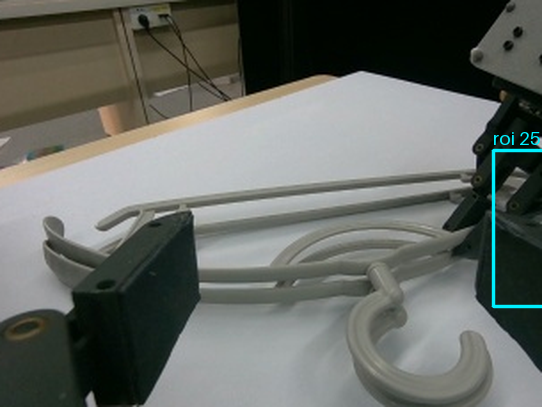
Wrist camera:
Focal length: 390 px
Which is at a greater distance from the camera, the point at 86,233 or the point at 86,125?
The point at 86,125.

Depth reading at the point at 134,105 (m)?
Roughly 1.758m.

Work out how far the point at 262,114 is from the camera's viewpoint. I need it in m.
Roughly 0.531m.

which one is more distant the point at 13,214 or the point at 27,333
The point at 13,214.

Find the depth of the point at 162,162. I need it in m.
Roughly 0.426m.

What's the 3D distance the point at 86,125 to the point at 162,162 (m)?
Roughly 2.230m.

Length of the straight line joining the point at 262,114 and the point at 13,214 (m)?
Roughly 0.304m.

